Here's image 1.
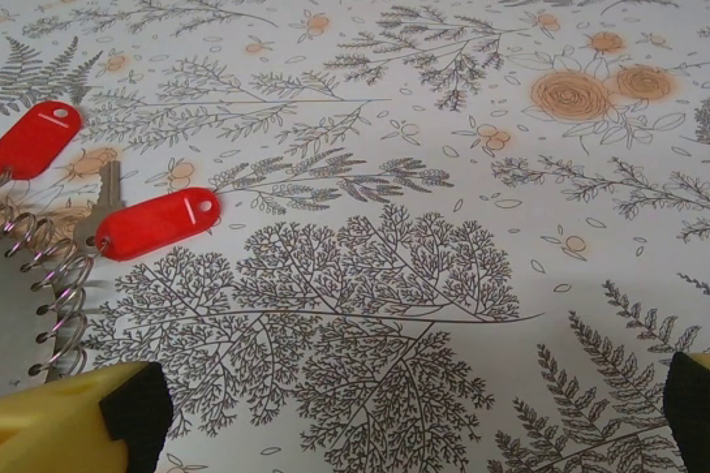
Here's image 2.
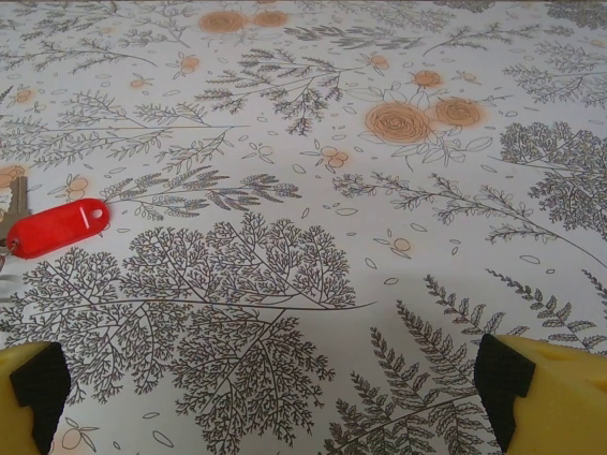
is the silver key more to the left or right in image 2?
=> Left
